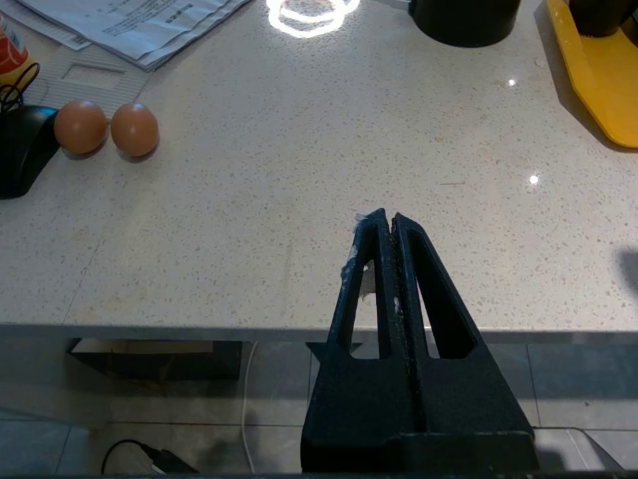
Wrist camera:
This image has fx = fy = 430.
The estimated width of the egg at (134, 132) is 50mm.
